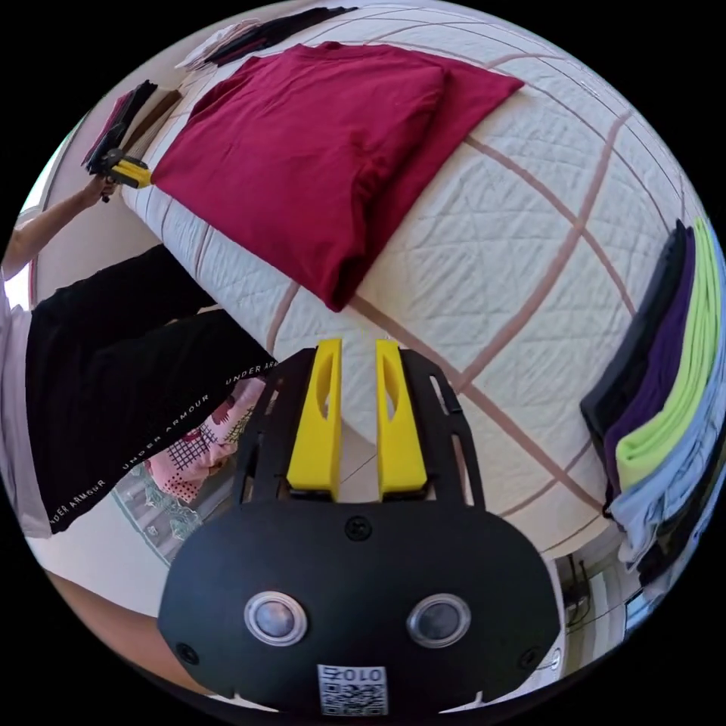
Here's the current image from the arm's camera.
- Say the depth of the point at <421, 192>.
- 152 mm.
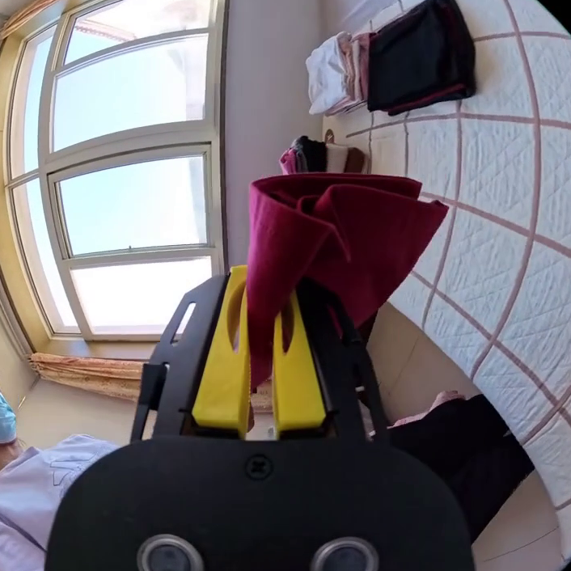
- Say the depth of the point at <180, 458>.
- 40 mm.
